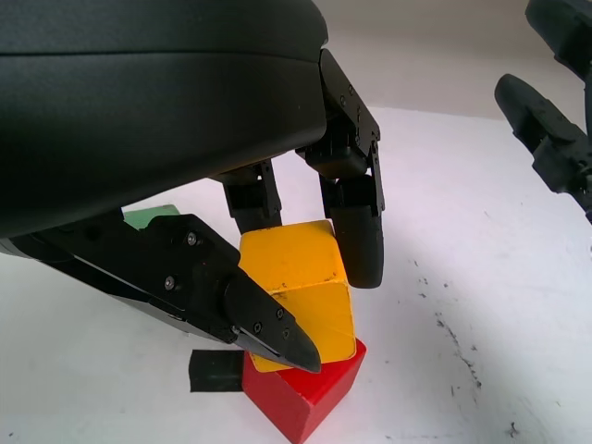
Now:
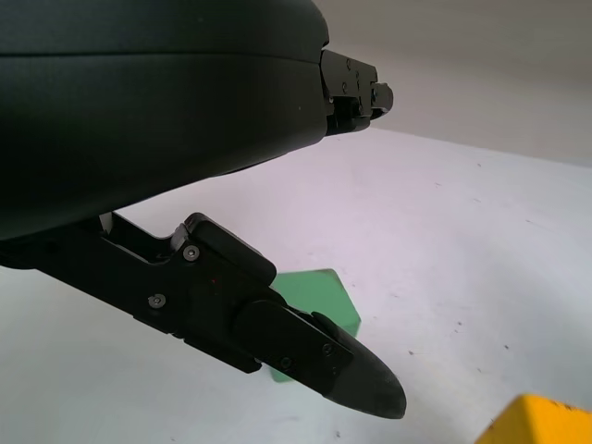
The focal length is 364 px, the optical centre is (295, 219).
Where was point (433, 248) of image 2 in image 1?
[291, 181]
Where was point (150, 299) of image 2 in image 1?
on the gripper
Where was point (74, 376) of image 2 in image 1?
out of view
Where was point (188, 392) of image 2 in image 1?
[49, 324]
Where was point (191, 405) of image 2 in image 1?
[53, 333]
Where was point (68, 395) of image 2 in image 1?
out of view
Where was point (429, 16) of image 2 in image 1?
out of view
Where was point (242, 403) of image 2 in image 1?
[104, 324]
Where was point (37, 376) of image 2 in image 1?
out of view
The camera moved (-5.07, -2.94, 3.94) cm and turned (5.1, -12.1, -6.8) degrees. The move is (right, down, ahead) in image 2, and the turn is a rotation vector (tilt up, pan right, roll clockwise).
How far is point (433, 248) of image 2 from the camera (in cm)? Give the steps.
Same point in image 1: (291, 181)
Lens distortion: small
Without the rotation = (291, 181) rotated by (-5.1, 12.1, 6.8) degrees = (371, 218)
Shift in x = 371 - 433 = -62 px
Pixels from centre = 371 - 295 = 76 px
Depth = (focal length · move right - pixels from centre · move ahead) / shift = (364 · (-5.07) - 76 · 3.94) / (-62) = (-1845.48 - 299.44) / (-62) = -2144.92 / (-62) = 34.6 cm
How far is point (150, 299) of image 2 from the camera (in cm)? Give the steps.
Same point in image 1: it moves with the camera, so can't triangulate
Estimated depth ≈ 8.4 cm
